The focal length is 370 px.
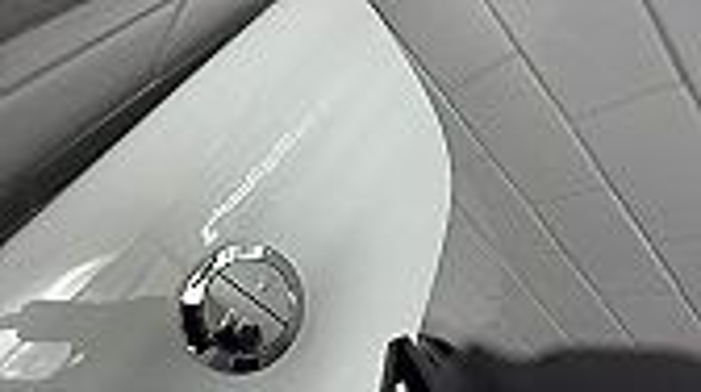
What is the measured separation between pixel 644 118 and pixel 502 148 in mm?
116

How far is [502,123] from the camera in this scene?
0.36m

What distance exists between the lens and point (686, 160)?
0.30m

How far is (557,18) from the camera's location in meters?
0.28

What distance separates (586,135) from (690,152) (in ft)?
0.24

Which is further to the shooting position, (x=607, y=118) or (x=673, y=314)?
(x=673, y=314)

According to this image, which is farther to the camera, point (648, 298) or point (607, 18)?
point (648, 298)

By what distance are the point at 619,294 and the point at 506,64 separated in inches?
12.12

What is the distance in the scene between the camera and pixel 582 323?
0.50m

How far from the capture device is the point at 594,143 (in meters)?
0.33

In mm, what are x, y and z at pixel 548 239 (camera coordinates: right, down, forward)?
(235, 39, 431)

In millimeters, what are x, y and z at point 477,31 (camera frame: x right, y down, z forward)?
(113, -149, 317)

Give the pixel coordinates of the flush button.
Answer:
[248, 306]

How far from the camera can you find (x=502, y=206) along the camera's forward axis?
43.4 cm

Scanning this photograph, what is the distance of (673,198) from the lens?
324 mm

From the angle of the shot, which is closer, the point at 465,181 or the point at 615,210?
the point at 615,210

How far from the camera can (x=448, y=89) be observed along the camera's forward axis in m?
0.37

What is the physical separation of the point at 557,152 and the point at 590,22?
118mm
